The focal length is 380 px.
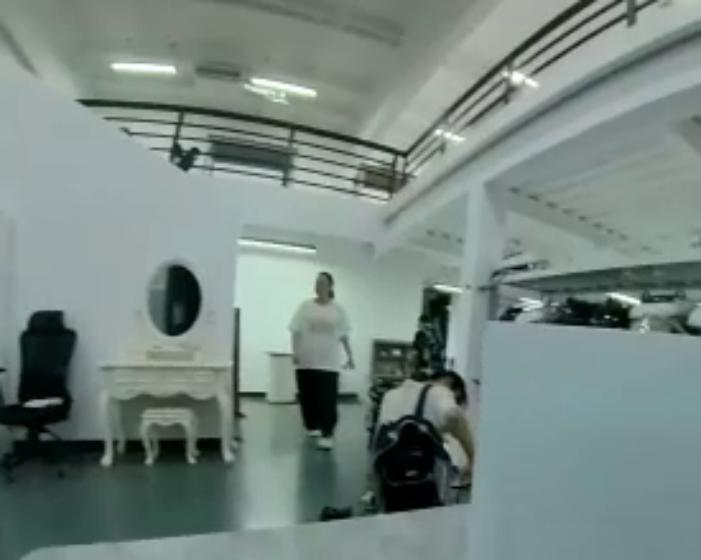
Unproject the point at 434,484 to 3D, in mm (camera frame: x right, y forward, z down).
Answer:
(309, 1423, 839)

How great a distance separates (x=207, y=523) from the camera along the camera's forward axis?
194.6 centimetres

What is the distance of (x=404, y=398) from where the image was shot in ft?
5.569

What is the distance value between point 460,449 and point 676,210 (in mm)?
3305

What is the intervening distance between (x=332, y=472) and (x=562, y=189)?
3262 millimetres

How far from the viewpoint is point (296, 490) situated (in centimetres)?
247.6

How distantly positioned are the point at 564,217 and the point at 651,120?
7.650 feet

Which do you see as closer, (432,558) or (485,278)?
(432,558)

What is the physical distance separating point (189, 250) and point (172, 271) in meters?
0.225

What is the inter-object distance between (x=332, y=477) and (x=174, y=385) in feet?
4.586

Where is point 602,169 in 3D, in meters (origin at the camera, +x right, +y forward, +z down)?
(1.944, 2.814, -1.050)

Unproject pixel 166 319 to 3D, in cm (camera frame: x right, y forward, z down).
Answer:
(-153.5, 337.1, 26.0)

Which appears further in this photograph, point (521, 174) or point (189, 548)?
point (521, 174)

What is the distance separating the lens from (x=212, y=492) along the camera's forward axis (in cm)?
236.5

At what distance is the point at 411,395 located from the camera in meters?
1.693

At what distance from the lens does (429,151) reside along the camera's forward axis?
205.90 inches

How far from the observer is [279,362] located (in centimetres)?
579.5

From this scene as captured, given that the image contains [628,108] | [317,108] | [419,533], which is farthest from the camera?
[317,108]

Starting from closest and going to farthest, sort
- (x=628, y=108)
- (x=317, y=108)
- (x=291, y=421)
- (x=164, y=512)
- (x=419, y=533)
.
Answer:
1. (x=419, y=533)
2. (x=628, y=108)
3. (x=164, y=512)
4. (x=291, y=421)
5. (x=317, y=108)

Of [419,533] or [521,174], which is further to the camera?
[521,174]

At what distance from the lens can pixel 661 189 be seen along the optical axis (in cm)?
272.7

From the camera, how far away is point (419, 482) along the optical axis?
4.721 ft

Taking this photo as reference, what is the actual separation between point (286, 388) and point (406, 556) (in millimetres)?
5506
